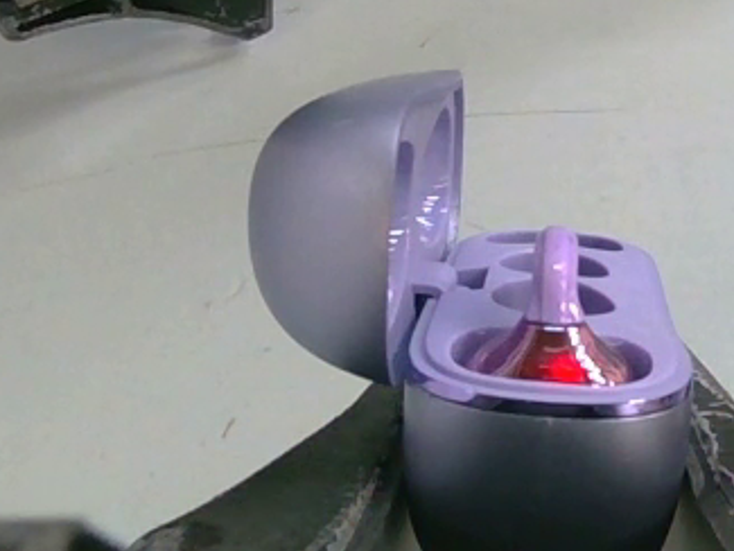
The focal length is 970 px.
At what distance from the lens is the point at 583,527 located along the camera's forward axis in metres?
0.076

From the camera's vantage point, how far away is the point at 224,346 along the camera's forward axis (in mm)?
370

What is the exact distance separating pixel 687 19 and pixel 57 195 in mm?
267

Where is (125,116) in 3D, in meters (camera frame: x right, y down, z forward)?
(-0.097, -0.067, 0.428)

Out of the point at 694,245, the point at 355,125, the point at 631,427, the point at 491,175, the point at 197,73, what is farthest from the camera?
the point at 197,73

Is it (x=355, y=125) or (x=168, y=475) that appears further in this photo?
(x=168, y=475)

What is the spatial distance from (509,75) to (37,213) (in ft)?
0.639

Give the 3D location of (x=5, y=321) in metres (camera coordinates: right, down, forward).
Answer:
(-0.130, 0.016, 0.394)

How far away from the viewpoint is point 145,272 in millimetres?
391

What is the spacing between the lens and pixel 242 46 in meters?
0.433

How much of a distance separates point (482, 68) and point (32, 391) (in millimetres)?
209

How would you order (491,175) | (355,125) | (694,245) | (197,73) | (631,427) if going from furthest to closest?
(197,73) → (491,175) → (694,245) → (355,125) → (631,427)

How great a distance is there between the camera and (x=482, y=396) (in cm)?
9.1

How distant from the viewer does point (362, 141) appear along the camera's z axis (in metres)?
0.110

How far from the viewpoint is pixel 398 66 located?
16.20 inches

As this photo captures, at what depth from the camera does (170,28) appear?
0.446 m

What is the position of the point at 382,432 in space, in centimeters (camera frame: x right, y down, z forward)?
(0.2, 1.6, 10.3)

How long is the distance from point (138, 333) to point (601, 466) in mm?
309

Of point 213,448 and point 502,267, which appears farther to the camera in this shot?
point 213,448

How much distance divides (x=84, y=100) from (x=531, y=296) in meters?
0.366

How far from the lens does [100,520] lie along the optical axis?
350 millimetres
